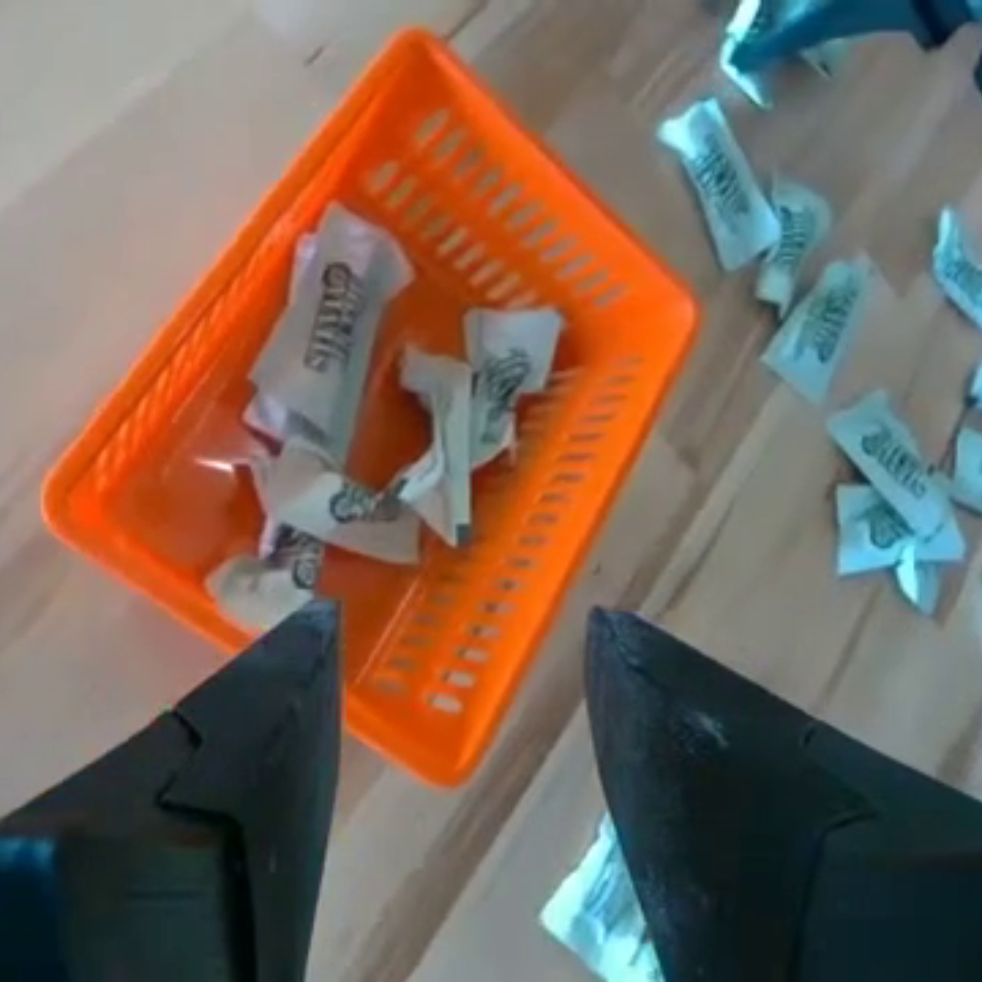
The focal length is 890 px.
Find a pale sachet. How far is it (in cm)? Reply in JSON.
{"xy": [696, 135], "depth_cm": 33.4}
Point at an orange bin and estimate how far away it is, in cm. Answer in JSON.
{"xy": [424, 154], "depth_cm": 24.4}
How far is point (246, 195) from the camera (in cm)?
25.4
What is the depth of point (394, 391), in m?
0.268
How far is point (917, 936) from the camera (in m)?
0.050
